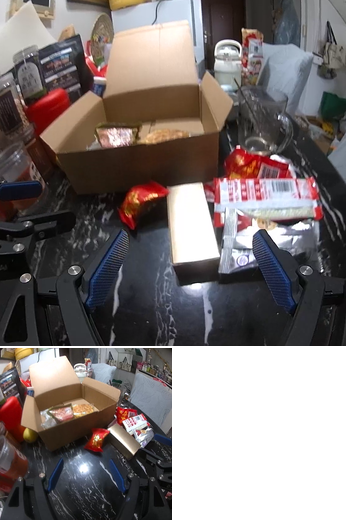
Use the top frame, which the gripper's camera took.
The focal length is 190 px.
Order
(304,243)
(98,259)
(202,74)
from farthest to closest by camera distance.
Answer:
(202,74) → (304,243) → (98,259)

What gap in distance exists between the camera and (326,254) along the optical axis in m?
0.158

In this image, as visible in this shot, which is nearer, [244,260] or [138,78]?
[244,260]

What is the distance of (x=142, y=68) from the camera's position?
413 mm

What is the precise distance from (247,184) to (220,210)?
0.148 feet

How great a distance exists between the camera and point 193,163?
0.814 ft

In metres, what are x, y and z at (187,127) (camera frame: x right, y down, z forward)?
(0.032, -0.103, 0.416)

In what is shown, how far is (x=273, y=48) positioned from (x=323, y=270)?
2.917 ft

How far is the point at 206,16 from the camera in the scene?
8.816ft

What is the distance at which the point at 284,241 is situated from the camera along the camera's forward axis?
5.90 inches

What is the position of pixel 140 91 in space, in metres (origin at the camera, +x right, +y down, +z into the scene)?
(-0.078, -0.189, 0.409)

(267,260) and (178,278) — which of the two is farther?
(178,278)

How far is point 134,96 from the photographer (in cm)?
41.6

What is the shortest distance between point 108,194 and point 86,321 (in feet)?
0.829

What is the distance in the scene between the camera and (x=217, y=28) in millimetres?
2837

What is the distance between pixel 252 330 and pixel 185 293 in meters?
0.079

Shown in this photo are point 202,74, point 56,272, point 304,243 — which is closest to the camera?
point 304,243

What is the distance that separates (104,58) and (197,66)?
0.344 metres

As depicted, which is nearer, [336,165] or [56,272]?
[56,272]

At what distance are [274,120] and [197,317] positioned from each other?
0.284 m

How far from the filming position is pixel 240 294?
0.153 meters

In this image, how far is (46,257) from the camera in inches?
8.15

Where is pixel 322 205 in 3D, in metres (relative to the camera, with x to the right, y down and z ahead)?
(0.218, 0.048, 0.211)
